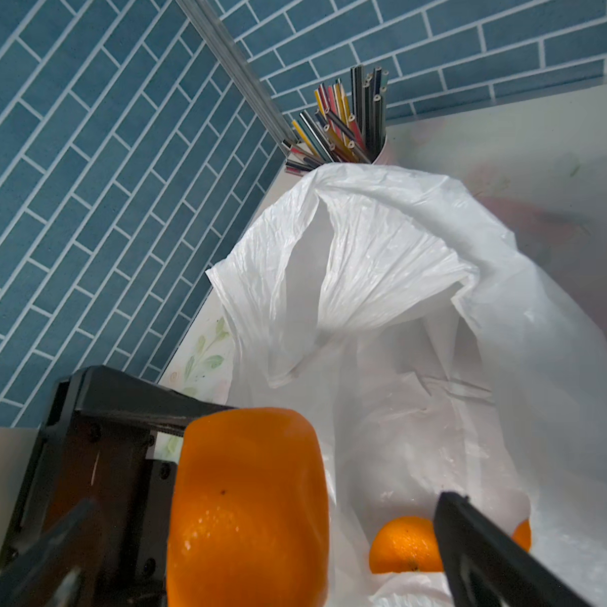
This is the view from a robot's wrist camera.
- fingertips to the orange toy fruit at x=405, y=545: right by 11.3 centimetres; down by 18.2 centimetres; forward by 10.2 centimetres
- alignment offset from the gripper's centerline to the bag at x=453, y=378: right by 20.0 centimetres; down by 12.4 centimetres
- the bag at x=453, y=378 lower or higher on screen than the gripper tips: higher
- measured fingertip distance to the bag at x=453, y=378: 32.7 centimetres
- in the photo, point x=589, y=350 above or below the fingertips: above
